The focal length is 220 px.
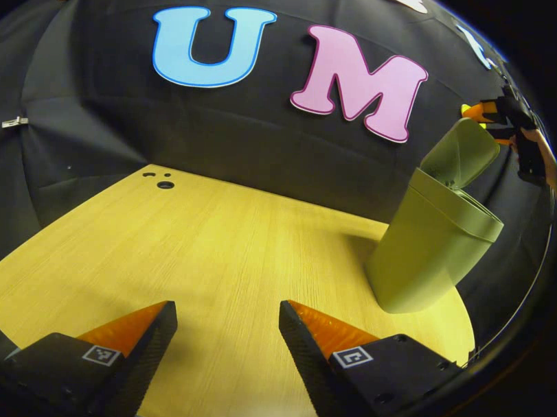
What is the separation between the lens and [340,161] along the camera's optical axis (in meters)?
0.605

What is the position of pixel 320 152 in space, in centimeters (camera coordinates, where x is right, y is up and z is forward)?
(12.3, 17.5, 59.5)

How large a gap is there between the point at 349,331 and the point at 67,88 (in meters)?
0.911

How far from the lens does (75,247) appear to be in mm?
272

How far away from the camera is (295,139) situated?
0.576 meters

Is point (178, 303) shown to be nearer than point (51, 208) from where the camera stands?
Yes

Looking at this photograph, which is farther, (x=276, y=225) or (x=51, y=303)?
(x=276, y=225)

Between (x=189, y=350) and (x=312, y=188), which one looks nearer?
(x=189, y=350)

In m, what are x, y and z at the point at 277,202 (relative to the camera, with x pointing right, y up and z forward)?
(-0.001, 0.021, 0.704)

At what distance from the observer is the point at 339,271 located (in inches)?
18.43

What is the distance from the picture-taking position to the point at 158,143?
1.909ft

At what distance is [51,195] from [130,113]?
17.52 inches

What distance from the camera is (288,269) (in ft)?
1.412

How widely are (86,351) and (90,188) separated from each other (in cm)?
80.4

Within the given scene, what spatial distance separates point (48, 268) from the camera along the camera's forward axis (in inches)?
7.89

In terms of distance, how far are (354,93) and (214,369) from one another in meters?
0.688

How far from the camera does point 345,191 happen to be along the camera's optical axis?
0.665m
